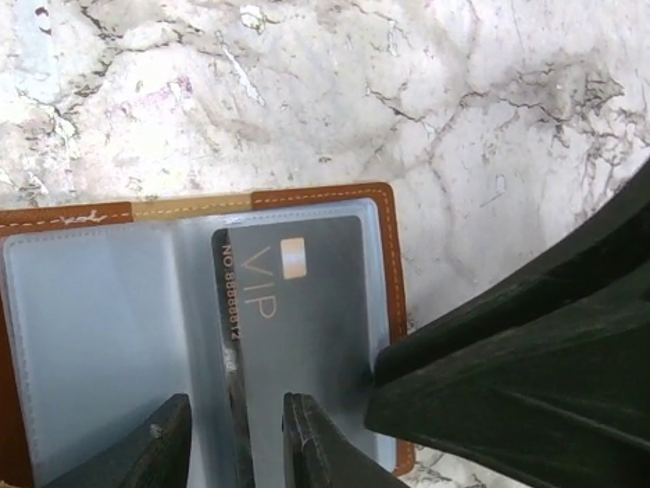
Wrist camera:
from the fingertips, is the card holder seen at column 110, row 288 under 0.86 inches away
No.
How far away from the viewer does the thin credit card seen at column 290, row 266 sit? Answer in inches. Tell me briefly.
Roughly 6.4 inches from the viewpoint.
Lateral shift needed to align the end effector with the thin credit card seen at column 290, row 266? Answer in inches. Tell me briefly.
0.6 inches right or so.
